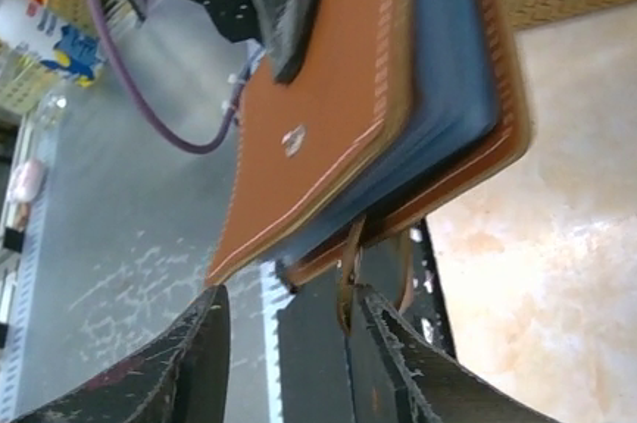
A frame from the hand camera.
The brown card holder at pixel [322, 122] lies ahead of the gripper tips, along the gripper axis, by 0.02 meters.
